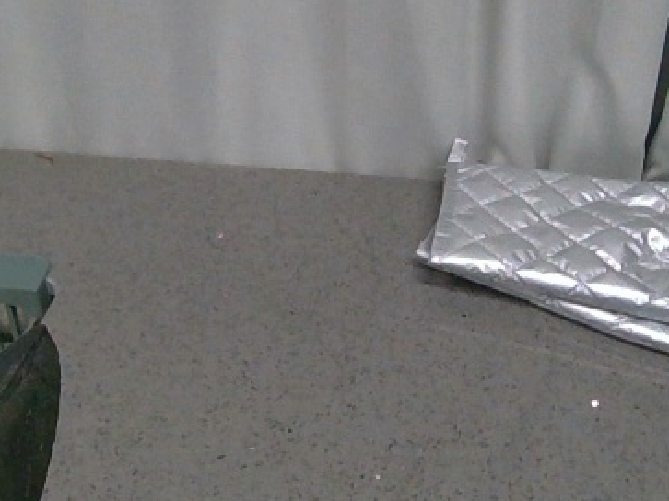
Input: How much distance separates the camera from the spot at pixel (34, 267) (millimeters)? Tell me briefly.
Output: 482mm, roughly.
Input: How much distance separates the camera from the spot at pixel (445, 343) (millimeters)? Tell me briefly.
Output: 499mm, roughly.
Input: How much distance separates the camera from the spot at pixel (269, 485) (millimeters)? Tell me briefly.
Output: 399mm, roughly.
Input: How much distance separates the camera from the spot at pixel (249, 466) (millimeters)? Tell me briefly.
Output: 407mm, roughly.
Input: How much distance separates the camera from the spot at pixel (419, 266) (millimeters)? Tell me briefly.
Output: 563mm, roughly.
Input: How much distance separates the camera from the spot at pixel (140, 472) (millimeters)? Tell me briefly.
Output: 400mm, roughly.
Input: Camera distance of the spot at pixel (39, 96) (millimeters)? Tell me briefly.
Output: 640mm from the camera.
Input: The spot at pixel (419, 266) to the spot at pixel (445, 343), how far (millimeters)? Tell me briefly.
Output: 82mm
